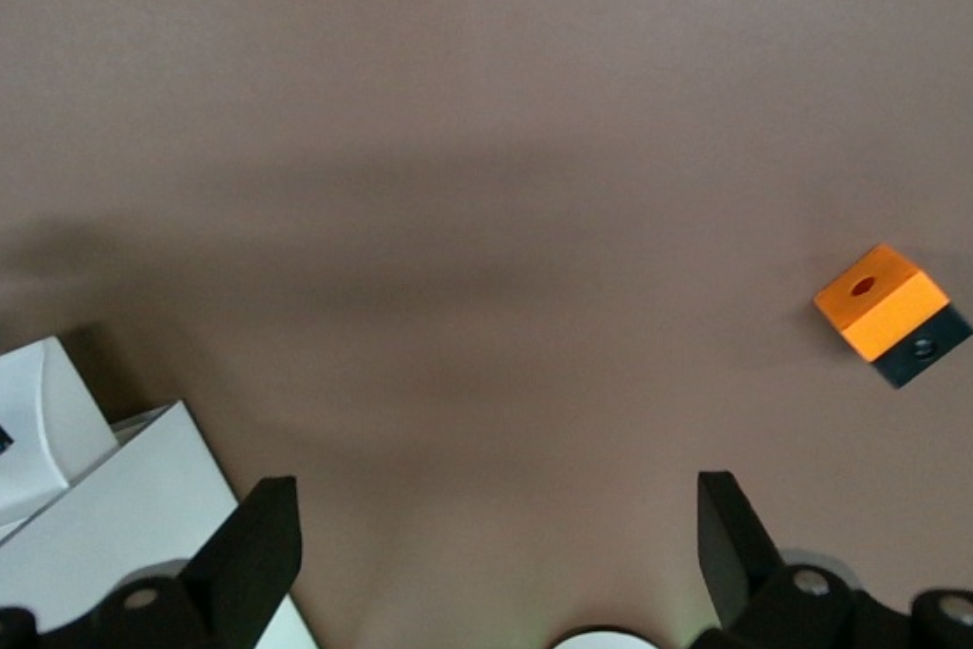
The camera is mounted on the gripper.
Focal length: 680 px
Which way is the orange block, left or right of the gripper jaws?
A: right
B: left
A
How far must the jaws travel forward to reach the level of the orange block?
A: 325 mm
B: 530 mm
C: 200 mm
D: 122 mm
A
